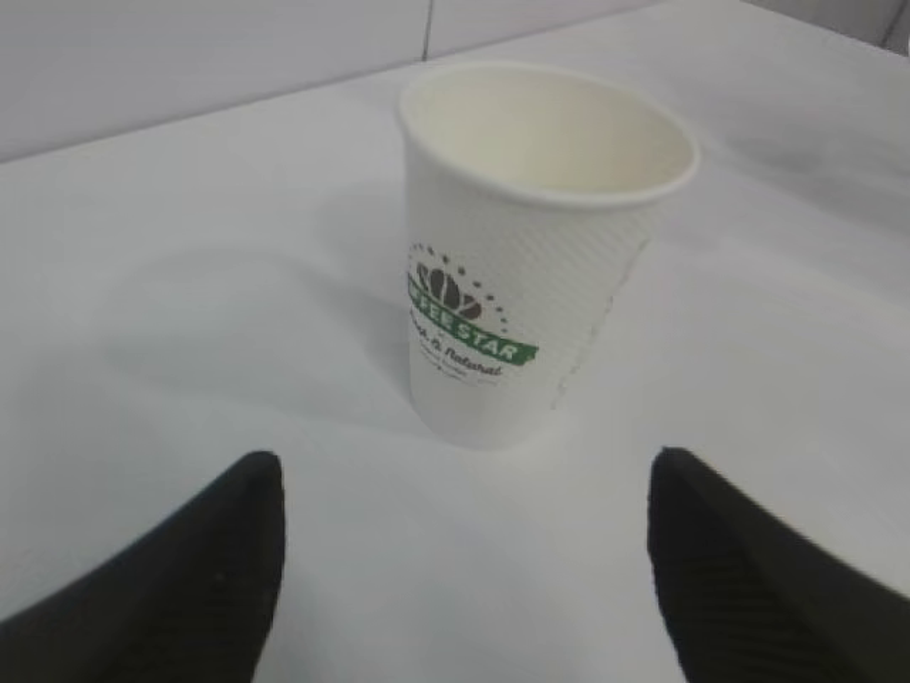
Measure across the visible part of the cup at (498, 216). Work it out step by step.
True size ≈ 11.9 cm
Edges: (410, 369), (581, 75)
Size in pixels = sqrt((581 - 410)^2 + (369 - 75)^2) = 340 px
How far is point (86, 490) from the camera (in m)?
0.226
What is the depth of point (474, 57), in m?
0.579
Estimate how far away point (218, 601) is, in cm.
8.7
